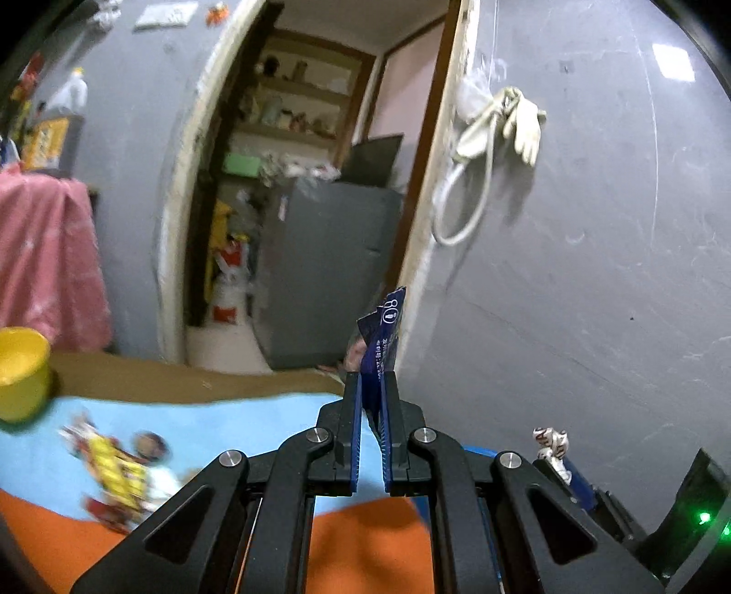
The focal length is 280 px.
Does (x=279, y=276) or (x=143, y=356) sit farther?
(x=279, y=276)

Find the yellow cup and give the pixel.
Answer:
[20,369]

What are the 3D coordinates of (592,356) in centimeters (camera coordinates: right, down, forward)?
(49.8, 10.7, 46.5)

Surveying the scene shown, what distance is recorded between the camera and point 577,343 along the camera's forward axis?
503mm

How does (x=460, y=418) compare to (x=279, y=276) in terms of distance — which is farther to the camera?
(x=279, y=276)

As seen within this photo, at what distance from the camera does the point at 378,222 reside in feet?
3.83

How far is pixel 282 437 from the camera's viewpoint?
0.25 metres

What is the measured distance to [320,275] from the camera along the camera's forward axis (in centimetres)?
113.8

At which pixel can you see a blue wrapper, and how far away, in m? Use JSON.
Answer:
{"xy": [382, 333], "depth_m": 0.125}

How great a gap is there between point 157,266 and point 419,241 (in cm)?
75.1

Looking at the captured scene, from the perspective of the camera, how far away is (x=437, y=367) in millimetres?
931

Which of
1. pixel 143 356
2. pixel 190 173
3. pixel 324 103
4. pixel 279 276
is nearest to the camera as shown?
pixel 190 173

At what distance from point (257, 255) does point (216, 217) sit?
33.2 centimetres

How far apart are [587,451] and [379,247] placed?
1.08 metres

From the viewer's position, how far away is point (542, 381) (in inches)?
22.73

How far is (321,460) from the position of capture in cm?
7.0

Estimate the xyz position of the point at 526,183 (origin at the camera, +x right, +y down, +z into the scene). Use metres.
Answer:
(0.442, -0.344, 0.630)

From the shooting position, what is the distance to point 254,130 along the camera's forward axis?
149.3 cm

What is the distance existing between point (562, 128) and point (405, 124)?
923 mm
